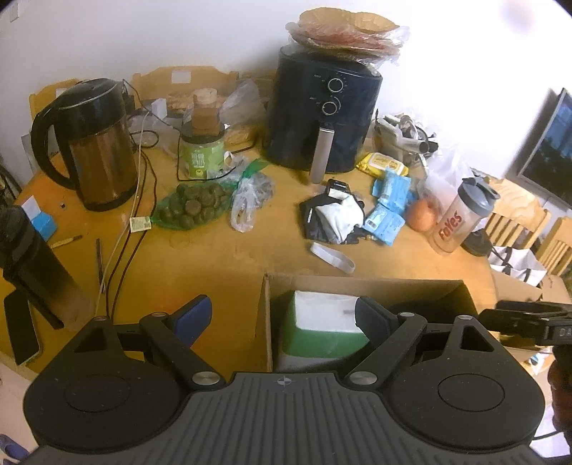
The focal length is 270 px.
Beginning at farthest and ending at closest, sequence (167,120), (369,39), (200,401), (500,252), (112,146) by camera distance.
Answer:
(500,252) > (167,120) > (112,146) > (369,39) > (200,401)

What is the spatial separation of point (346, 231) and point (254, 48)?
2.191 feet

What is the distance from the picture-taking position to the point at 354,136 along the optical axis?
55.8 centimetres

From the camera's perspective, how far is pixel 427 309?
0.981ft

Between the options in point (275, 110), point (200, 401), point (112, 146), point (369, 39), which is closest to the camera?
point (200, 401)

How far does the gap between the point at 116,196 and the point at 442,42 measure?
3.513 ft

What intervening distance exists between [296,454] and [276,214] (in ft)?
1.631

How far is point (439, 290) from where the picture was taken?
0.926 feet

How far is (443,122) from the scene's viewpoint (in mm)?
836

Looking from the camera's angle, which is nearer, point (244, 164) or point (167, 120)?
point (244, 164)

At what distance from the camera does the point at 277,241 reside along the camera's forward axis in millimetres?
480

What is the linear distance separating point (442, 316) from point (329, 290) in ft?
0.569

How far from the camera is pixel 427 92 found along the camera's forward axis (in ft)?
2.487

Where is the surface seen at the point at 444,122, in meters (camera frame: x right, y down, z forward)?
(0.631, -0.452, 0.833)

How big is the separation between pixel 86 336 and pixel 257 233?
42.1 centimetres

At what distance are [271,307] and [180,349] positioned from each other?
20.7cm

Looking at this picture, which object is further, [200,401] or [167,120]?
[167,120]

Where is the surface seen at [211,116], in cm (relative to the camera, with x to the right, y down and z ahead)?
(-13.5, -22.6, 44.8)

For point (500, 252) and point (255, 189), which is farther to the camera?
point (500, 252)

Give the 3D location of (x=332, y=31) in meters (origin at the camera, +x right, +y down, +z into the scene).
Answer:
(0.084, -0.358, 0.355)

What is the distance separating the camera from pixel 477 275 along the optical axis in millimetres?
505

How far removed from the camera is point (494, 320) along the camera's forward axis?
153mm

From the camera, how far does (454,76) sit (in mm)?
685
